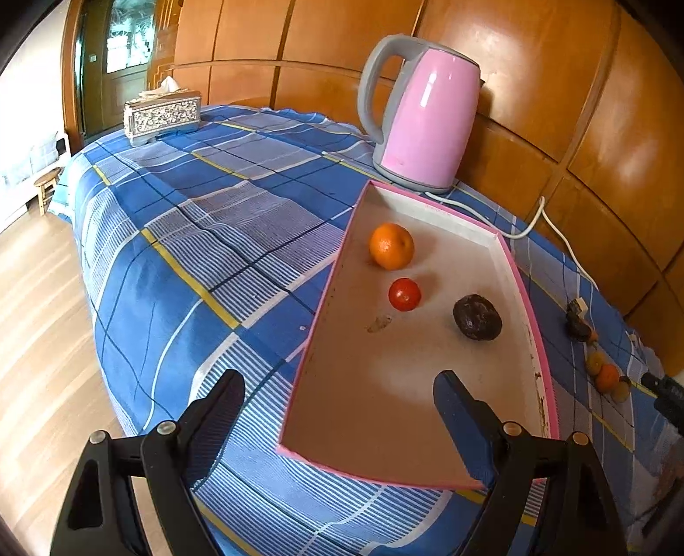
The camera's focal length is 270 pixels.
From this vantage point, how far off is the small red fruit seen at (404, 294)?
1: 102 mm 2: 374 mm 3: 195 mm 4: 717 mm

3

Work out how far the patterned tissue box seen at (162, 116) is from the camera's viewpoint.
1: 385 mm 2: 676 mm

1

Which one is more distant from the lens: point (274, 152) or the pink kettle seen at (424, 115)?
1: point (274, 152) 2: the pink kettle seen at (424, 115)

1

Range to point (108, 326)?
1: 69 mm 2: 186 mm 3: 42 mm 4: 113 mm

2

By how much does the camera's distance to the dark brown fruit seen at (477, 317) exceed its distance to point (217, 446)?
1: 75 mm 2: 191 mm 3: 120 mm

3

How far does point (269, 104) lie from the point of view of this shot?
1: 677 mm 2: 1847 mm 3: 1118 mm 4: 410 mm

1

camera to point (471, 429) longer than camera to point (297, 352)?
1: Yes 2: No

2

